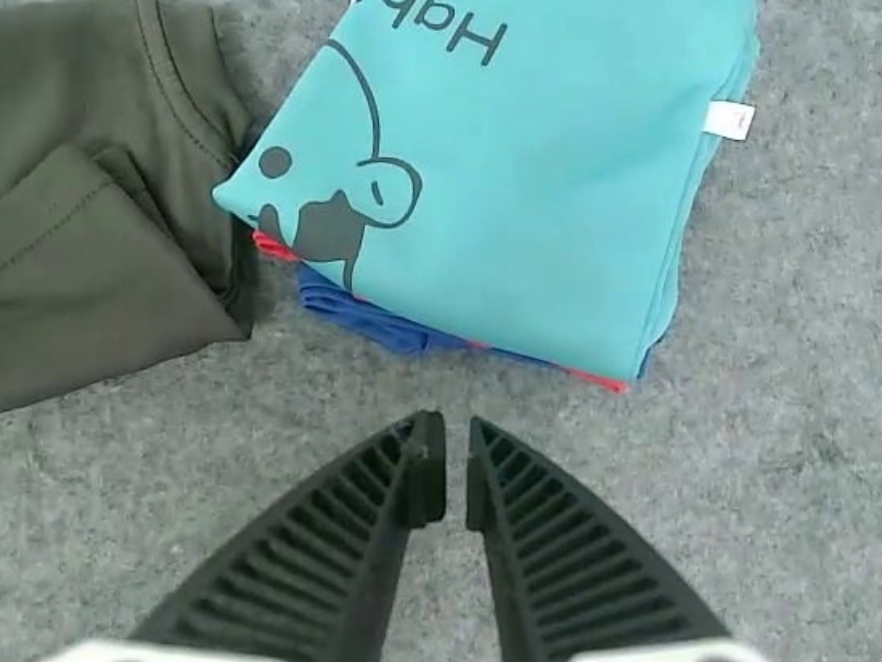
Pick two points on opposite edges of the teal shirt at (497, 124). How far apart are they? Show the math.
Actual size ≈ 13.4 cm
Endpoints: (318, 52), (692, 203)
Size in pixels = √((692 - 318)² + (203 - 52)²) = 403 px
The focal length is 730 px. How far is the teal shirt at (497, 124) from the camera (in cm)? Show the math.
Distance = focal length × actual size / size in pixels = 730 × 13.4 / 403 = 24.3 cm
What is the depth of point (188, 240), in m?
0.27
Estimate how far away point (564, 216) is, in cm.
23.2
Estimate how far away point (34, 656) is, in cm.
25.0
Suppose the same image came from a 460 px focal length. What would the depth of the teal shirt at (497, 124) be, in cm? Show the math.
Distance = focal length × actual size / size in pixels = 460 × 13.4 / 403 = 15.3 cm
